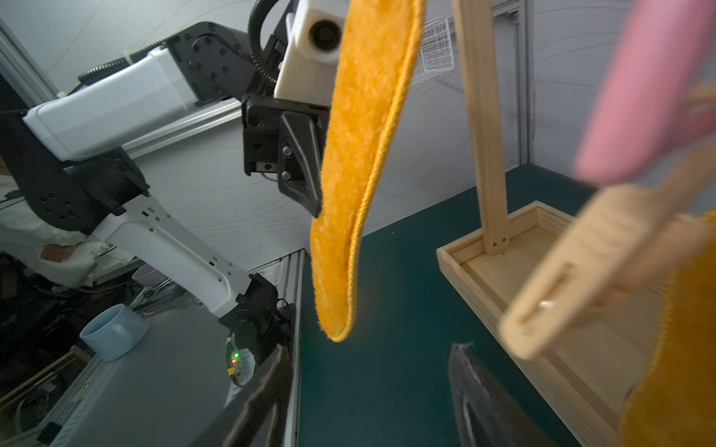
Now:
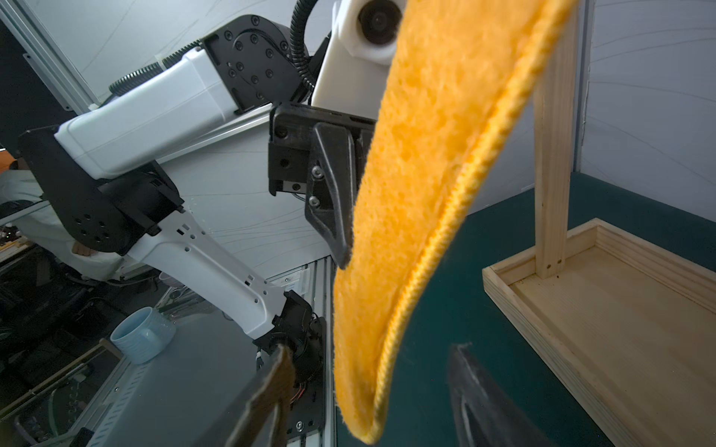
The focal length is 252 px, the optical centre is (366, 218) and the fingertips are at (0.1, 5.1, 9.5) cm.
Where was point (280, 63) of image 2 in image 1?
[235, 61]
